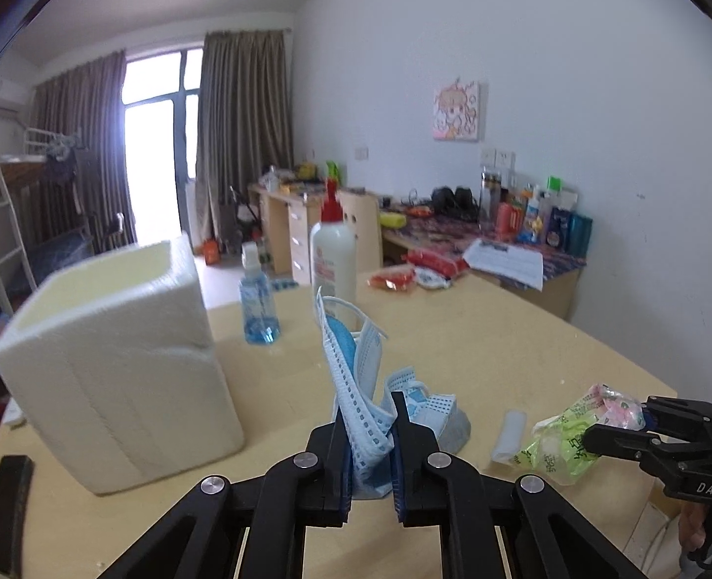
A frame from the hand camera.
measured depth of the point at (x=423, y=338): 15.6 in
distant one of the point at (x=157, y=412), the point at (x=425, y=341): The point at (x=425, y=341)
the point at (x=423, y=338) to the point at (x=425, y=341) dist: 0.3 in
Euclidean distance the point at (x=157, y=412) to the point at (x=309, y=537): 5.5 in
range the point at (x=298, y=417) to the point at (x=566, y=278): 36.7 in
